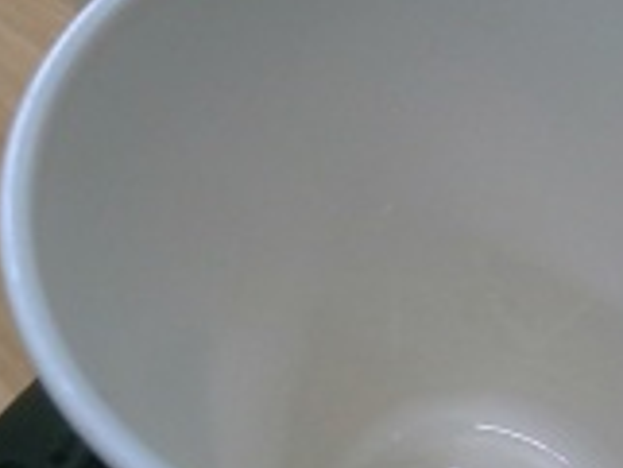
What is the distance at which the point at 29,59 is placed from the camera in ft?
1.116

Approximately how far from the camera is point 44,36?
0.350 metres

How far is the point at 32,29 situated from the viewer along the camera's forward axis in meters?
0.355

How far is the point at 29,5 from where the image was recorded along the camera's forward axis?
1.205ft
